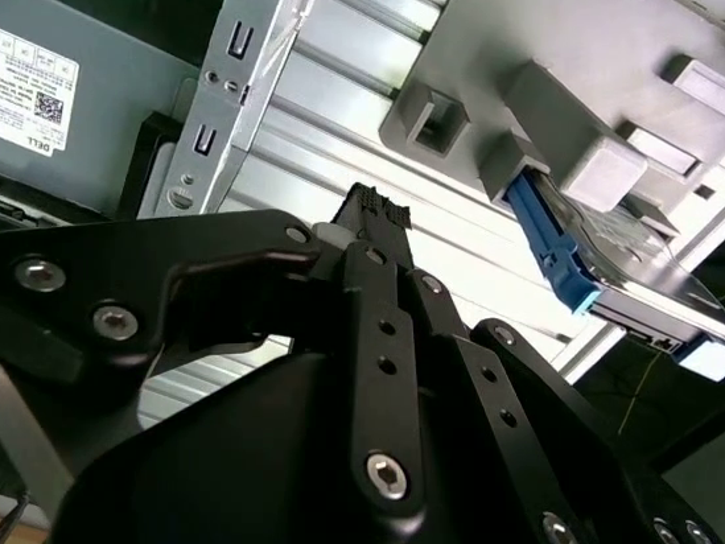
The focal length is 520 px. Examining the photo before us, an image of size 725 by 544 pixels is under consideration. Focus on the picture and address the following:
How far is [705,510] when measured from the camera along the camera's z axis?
5.325 feet

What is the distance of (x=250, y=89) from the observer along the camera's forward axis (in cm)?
17.5

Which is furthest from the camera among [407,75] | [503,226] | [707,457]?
[707,457]

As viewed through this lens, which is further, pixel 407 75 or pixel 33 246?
pixel 407 75

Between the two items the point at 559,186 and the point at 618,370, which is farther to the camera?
the point at 618,370

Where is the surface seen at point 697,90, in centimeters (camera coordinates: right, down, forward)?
(20.8, -11.3, 32.5)

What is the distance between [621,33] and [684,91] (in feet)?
0.182

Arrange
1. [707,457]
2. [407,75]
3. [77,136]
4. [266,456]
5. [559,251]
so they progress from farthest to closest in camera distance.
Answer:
[707,457] → [407,75] → [559,251] → [77,136] → [266,456]

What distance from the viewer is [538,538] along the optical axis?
64 mm

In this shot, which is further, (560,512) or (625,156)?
(625,156)

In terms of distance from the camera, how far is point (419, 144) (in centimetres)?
31.8

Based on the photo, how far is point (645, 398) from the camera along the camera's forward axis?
1.604 meters

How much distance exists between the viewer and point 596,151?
21.3 centimetres

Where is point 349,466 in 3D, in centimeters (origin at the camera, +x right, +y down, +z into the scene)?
(-0.2, 2.3, 6.3)

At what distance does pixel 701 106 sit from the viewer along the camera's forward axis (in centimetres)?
33.6

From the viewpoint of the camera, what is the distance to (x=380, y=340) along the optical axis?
9.0 cm

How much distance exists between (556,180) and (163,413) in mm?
451

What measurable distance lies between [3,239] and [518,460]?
80 millimetres

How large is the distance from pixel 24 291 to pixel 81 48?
152mm

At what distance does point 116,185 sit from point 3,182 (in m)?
0.046

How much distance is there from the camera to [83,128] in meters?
0.197

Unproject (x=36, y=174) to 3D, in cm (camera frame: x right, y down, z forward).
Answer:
(-13.4, -4.0, 20.8)

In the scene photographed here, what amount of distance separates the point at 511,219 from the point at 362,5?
0.187 meters
